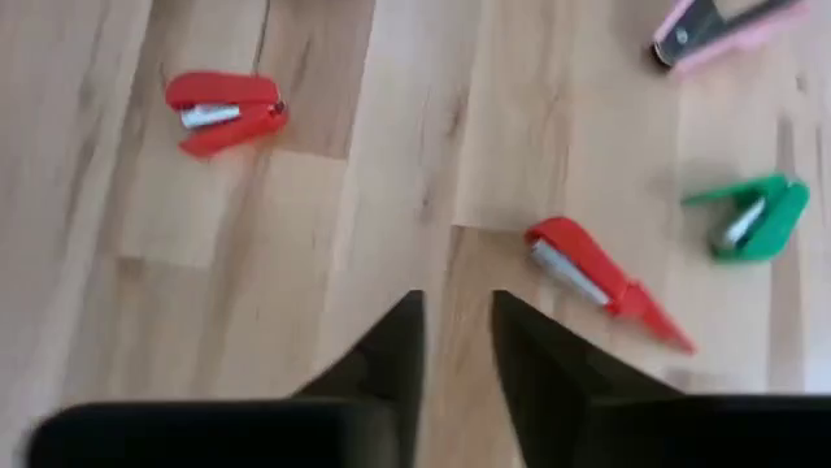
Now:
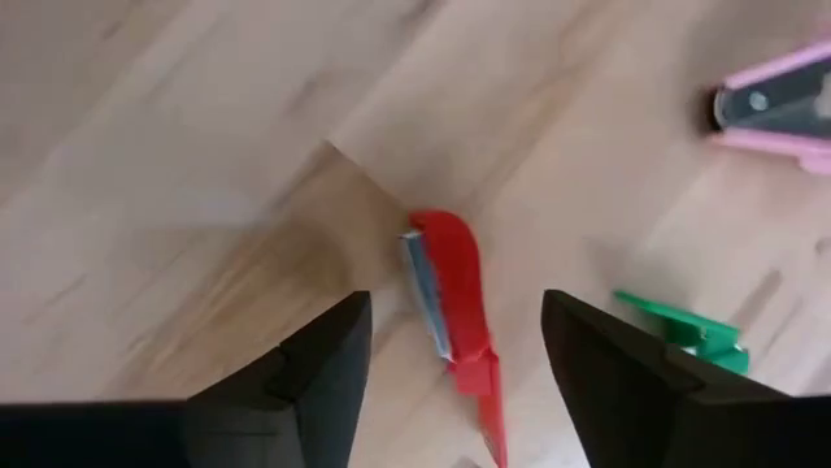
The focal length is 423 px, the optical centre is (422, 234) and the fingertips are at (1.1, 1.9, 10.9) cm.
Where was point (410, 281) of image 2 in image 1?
[554, 272]
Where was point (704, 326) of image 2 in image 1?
[755, 182]
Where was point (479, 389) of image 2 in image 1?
[642, 307]
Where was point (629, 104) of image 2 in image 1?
[604, 87]
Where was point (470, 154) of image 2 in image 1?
[534, 178]
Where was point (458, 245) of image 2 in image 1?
[570, 229]
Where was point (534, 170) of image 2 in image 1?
[577, 163]
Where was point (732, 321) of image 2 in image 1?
[779, 168]
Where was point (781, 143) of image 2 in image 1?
[715, 47]
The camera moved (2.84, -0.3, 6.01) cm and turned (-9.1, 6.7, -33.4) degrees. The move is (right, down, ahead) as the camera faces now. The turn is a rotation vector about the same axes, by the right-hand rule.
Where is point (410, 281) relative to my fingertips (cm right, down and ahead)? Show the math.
Same point in image 1: (554, 272)
Lens distortion: small
With the camera's turn undone = (554, 272) rotated by (9.1, -6.7, 33.4) degrees = (481, 258)
Disparity in x = 481 - 410 = 71 px
Pixels from centre = 481 - 422 = 59 px
Depth = (focal length · move right - pixels from centre · move ahead) / disparity = (423 · 2.84 - 59 · 6.01) / 71 = (1201.32 - 354.59) / 71 = 846.73 / 71 = 11.9 cm
Right of the camera = (x - centre x) · depth / focal length = (410 - 422) · 11.9 / 423 = -0.3 cm
Down from the camera = (y - centre y) · depth / focal length = (281 - 234) · 11.9 / 423 = 1.3 cm
From the fingertips = (right, down, depth) - fingertips = (-0.3, 1.3, 11.9) - (1.1, 1.9, 10.9) = (-1.4, -0.6, 1.0) cm
Would closing now pinch that exact spot? maybe
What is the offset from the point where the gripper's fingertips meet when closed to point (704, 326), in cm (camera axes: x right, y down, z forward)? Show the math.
Same point in image 1: (755, 182)
Lens distortion: small
With the camera's turn undone = (755, 182) rotated by (9.1, -6.7, 33.4) degrees = (677, 288)
Disparity in y = 288 - 326 = -38 px
Pixels from centre = 288 - 234 = 54 px
Depth = (focal length · move down - pixels from centre · move ahead) / disparity = (423 · (-0.3) - 54 · 6.01) / (-38) = (-126.9 - 324.54) / (-38) = -451.44 / (-38) = 11.9 cm
Right of the camera = (x - centre x) · depth / focal length = (704 - 422) · 11.9 / 423 = 7.9 cm
Down from the camera = (y - centre y) · depth / focal length = (326 - 234) · 11.9 / 423 = 2.6 cm
From the fingertips = (right, down, depth) - fingertips = (7.9, 2.6, 11.9) - (1.1, 1.9, 10.9) = (6.8, 0.7, 1.0) cm
Would closing now pinch that exact spot? no
